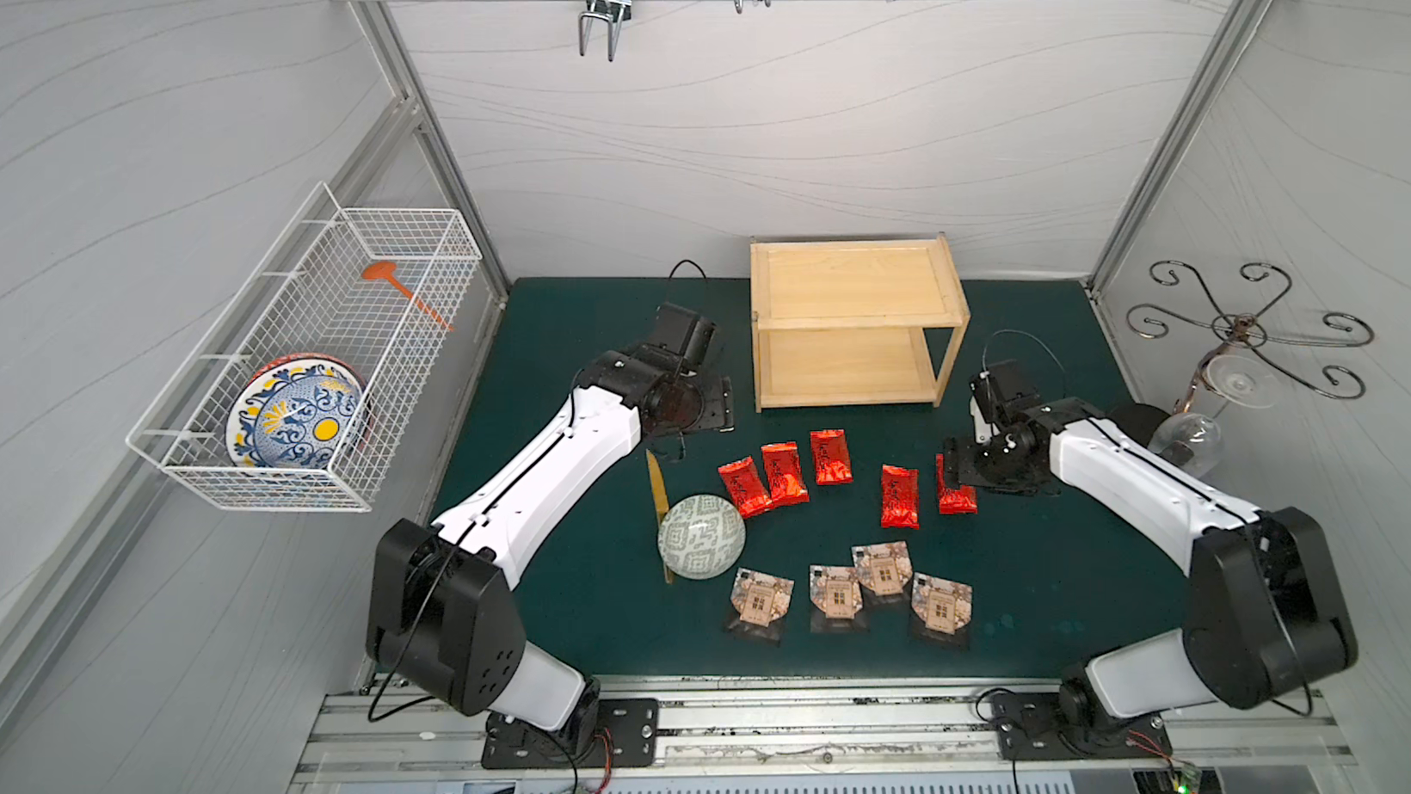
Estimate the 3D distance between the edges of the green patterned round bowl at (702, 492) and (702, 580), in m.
0.12
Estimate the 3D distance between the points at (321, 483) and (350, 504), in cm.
4.6
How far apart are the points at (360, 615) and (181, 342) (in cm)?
43.5
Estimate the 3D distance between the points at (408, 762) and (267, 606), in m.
0.25
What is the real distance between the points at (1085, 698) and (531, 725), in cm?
56.6
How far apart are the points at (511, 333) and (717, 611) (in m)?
0.67
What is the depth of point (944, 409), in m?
1.04
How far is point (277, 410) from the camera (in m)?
0.62
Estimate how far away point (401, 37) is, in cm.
89.5
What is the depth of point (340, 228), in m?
0.77
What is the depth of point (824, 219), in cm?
118.6
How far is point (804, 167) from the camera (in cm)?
106.6
